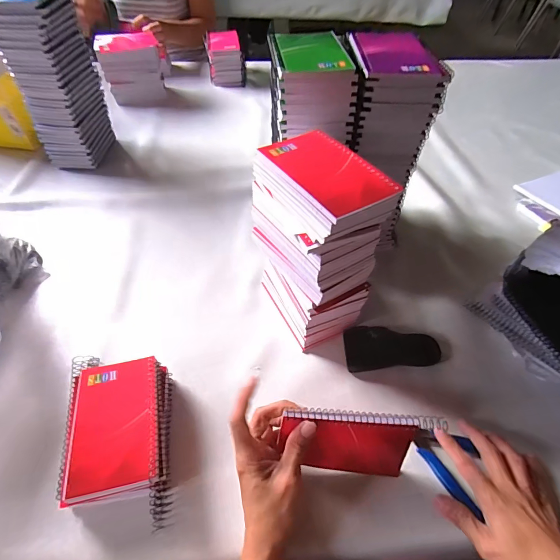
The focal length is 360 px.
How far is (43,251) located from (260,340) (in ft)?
1.29

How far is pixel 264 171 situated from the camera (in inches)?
14.63

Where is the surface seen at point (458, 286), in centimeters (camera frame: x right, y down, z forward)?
(27.3, 1.0, 54.6)

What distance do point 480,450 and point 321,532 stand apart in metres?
0.19

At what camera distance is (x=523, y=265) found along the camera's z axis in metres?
0.51

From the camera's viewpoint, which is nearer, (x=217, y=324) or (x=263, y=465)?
(x=263, y=465)

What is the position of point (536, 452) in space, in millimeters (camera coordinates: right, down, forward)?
(289, 194, 403)

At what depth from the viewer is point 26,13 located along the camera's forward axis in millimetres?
550

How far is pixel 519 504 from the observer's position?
1.090ft

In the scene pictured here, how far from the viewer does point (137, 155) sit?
0.76 m

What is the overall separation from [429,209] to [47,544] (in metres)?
0.70

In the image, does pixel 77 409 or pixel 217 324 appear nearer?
pixel 77 409

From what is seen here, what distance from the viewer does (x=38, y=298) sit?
1.776 ft

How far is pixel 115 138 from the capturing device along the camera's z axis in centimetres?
79.1

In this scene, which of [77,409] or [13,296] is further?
[13,296]

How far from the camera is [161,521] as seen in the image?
34.7 cm

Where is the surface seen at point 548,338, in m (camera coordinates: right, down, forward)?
(0.349, 0.076, 0.465)

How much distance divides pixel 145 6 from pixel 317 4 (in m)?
1.27

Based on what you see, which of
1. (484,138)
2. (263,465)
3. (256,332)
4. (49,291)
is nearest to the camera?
(263,465)

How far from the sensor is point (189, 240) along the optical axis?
0.61 metres

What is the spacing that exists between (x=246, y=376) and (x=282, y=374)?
45mm

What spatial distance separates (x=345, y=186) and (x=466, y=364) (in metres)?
0.29

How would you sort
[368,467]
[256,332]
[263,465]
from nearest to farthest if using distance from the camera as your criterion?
[263,465] → [368,467] → [256,332]
